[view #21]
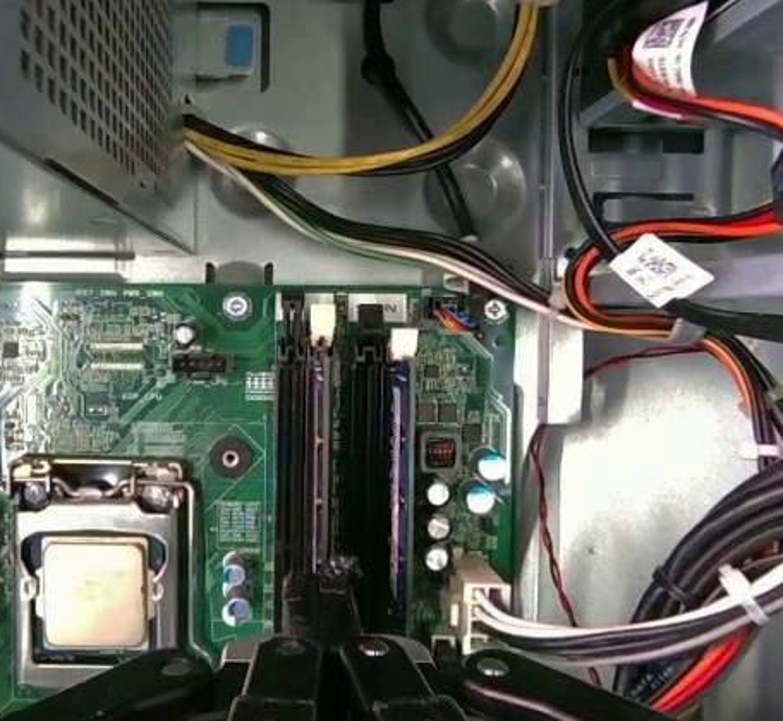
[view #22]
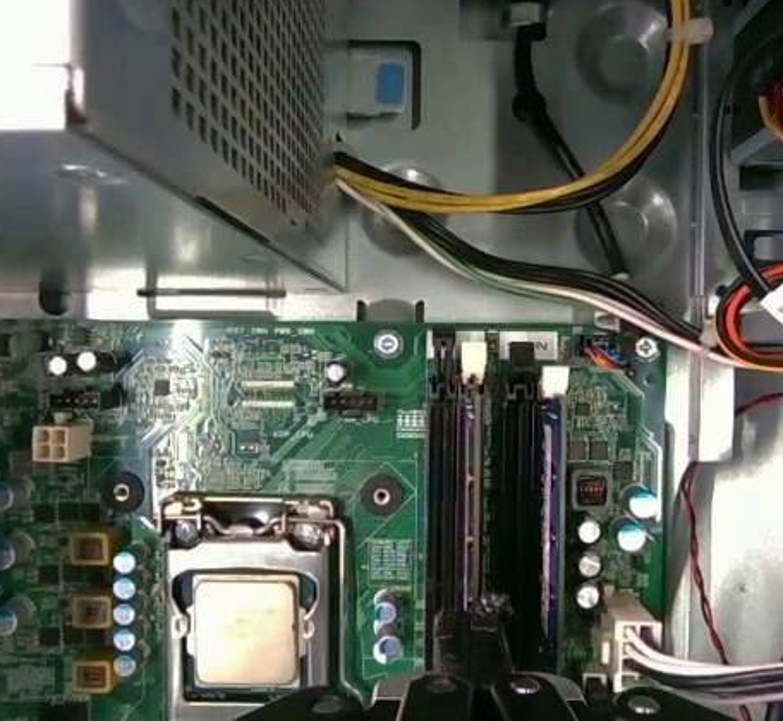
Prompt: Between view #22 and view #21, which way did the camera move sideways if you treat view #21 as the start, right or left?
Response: left

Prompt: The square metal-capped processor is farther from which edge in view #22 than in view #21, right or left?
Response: left

